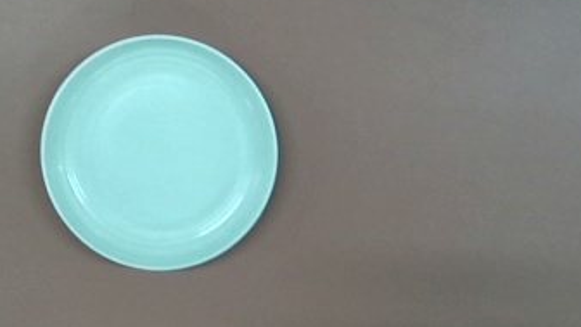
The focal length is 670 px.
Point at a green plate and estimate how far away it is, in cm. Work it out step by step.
Position in the image: (161, 153)
Opposite edges: (40, 153), (279, 153)
Size in the image = 279 - 40 = 239 px
Physical size ≈ 20.1 cm
Distance = focal length * physical size / size in the image = 670 * 20.1 / 239 = 56.3 cm
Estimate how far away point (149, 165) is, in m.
0.586
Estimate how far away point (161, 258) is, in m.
0.585
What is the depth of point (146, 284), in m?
0.603
